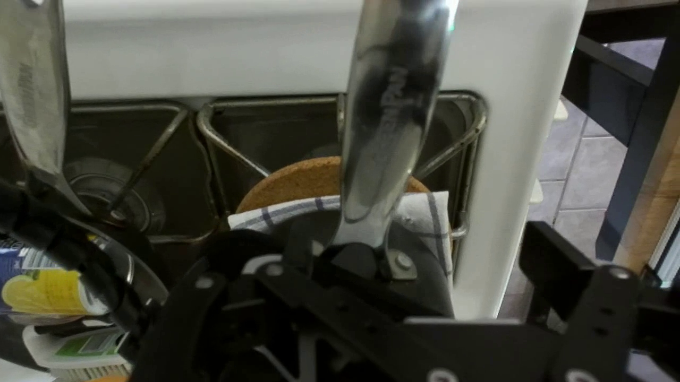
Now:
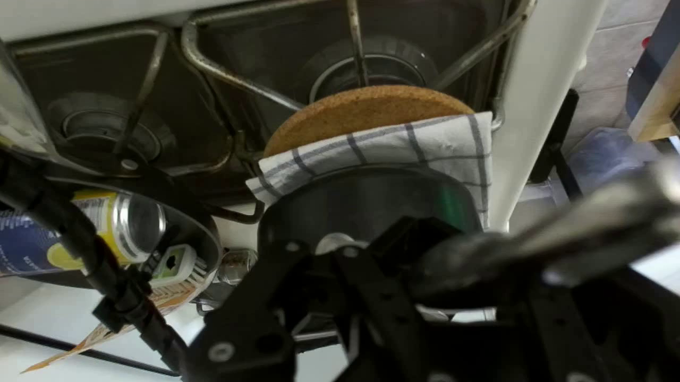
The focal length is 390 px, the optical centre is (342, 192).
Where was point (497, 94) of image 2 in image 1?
[463, 208]
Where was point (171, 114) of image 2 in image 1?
[169, 190]
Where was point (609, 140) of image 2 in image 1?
hidden
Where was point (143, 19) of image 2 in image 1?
[172, 99]
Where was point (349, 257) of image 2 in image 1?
on the gripper
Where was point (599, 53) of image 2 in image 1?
[573, 233]
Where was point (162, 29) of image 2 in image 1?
[184, 108]
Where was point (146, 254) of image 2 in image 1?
[102, 305]
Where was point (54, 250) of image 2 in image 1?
[14, 282]
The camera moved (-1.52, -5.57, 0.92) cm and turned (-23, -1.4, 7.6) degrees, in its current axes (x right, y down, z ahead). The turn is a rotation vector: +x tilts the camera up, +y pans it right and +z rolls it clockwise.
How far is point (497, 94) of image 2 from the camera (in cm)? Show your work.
Same point in image 1: (463, 208)
Lens distortion: small
Without the rotation = (463, 208) rotated by (23, 1.4, -7.6) degrees = (473, 26)
Disparity in y = 26 − 94 = -68 px
Pixels from centre = 26 − 192 = -166 px
Depth = (focal length × move down − pixels from centre × move ahead) ÷ disparity = (390 × (-5.57) − (-166) × 0.92) ÷ (-68) = (-2172.3 − (-152.72)) ÷ (-68) = -2019.58 ÷ (-68) = 29.7 cm
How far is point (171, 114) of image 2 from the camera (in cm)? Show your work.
Same point in image 1: (169, 190)
Lens distortion: small
Without the rotation = (169, 190) rotated by (23, 1.4, -7.6) degrees = (158, 51)
Disparity in y = 51 − 114 = -63 px
Pixels from centre = 51 − 192 = -141 px
Depth = (focal length × move down − pixels from centre × move ahead) ÷ disparity = (390 × (-5.57) − (-141) × 0.92) ÷ (-63) = (-2172.3 − (-129.72)) ÷ (-63) = -2042.58 ÷ (-63) = 32.4 cm
